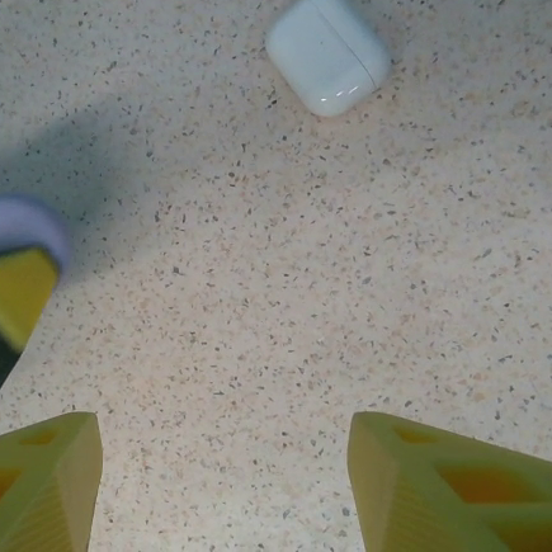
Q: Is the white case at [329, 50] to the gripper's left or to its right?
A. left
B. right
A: B
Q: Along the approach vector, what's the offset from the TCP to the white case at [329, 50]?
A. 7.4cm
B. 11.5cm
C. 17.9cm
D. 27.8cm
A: C
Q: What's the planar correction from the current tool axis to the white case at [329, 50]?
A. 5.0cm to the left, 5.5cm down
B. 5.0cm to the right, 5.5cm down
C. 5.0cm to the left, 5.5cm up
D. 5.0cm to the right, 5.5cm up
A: D
